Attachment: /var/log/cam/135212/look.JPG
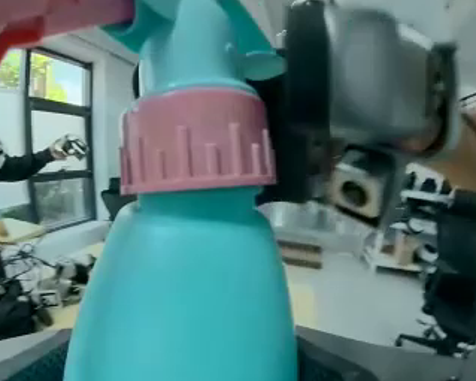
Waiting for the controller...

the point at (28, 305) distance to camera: 1.1 ft
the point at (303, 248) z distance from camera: 10.1 ft
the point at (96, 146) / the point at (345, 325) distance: 11.0 ft
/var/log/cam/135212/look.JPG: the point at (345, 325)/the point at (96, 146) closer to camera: the point at (345, 325)
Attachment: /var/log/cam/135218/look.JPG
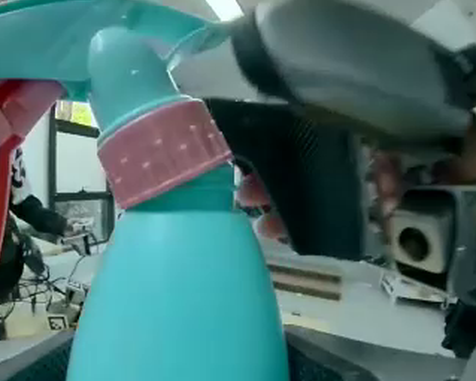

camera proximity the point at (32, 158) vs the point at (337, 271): the point at (32, 158)
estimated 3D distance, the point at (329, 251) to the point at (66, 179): 9.2 ft
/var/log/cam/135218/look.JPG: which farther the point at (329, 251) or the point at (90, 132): the point at (90, 132)
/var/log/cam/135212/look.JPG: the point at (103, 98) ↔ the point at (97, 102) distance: 0.4 ft
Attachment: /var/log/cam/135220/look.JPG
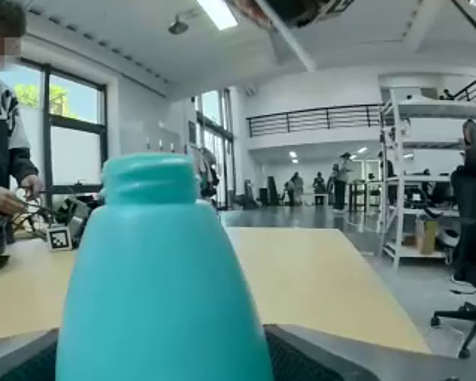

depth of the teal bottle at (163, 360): 0.2 ft
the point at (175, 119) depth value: 13.5 ft
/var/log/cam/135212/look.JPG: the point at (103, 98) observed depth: 8.0 ft
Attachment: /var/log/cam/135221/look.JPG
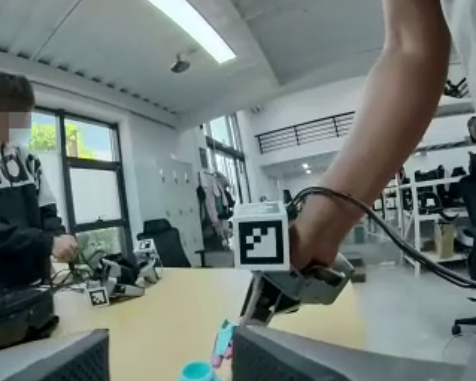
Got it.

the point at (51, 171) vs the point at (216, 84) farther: the point at (216, 84)
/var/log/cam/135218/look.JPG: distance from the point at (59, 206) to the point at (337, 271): 12.2 ft
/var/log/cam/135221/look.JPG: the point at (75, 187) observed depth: 7.4 ft
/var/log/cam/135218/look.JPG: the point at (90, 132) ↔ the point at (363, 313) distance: 12.4 ft
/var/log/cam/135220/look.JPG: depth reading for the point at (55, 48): 5.7 ft
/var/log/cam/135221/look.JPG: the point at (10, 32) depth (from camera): 3.8 ft
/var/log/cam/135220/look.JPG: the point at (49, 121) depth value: 6.3 ft
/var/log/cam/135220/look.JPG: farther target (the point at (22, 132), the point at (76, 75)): the point at (76, 75)
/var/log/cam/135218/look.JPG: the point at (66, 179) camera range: 6.9 ft
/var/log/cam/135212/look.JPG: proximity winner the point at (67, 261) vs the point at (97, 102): the point at (67, 261)
